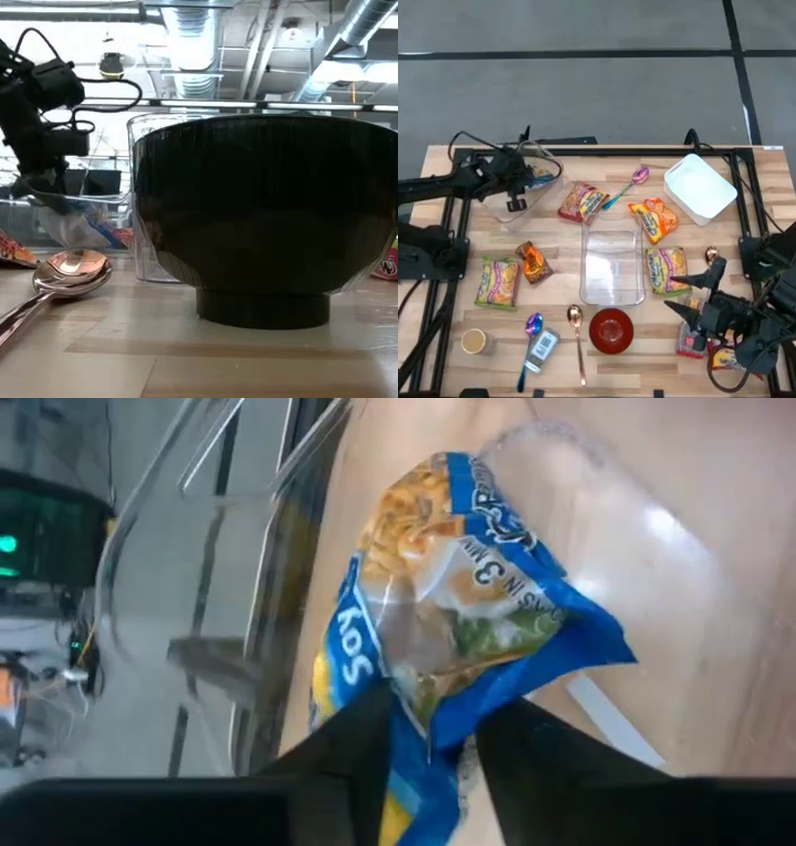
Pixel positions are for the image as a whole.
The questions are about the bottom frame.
I want to touch the blue snack packet seen at x=460, y=634. How should I move, in my own frame (inches)?
right by 0.1 inches; up by 0.9 inches; back by 0.5 inches
